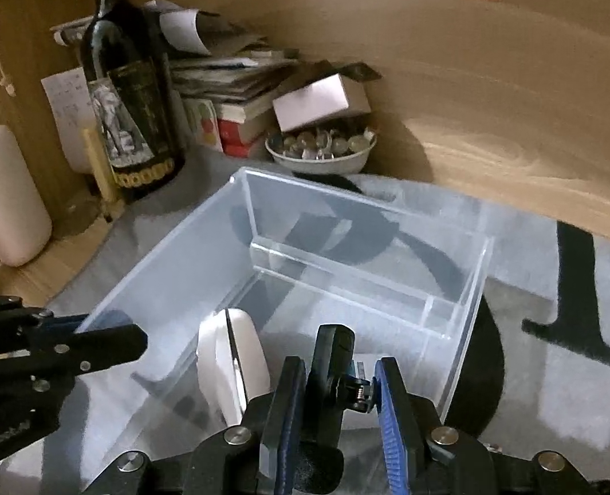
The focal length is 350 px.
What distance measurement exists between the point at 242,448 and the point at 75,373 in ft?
0.31

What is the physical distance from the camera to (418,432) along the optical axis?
2.93 inches

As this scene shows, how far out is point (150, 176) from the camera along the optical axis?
29.9 centimetres

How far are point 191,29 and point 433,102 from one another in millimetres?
239

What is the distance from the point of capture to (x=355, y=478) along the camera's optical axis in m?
0.15

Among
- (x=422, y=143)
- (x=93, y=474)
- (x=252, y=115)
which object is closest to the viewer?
(x=93, y=474)

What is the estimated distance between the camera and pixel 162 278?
0.607 ft

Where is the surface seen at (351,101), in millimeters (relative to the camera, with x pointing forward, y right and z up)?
(301, 40, 134)

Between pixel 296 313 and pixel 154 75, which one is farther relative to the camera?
pixel 154 75

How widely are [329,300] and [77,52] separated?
1.453 feet

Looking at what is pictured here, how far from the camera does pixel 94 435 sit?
16.8 centimetres

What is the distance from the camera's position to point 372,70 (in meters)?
0.32

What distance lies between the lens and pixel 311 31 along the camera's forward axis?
0.33 meters

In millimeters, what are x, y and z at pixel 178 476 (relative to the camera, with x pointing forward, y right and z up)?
(65, -30, -51)

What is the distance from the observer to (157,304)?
0.19 m

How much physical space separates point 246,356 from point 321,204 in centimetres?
9.9

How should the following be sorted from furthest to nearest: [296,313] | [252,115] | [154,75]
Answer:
1. [252,115]
2. [154,75]
3. [296,313]

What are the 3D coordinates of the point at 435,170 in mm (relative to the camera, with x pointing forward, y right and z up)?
(360, 139, 86)

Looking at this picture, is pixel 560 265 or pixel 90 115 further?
pixel 90 115

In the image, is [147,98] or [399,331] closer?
[399,331]

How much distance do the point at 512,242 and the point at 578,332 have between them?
0.10m

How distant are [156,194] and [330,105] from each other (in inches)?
6.94

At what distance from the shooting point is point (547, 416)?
0.16 metres
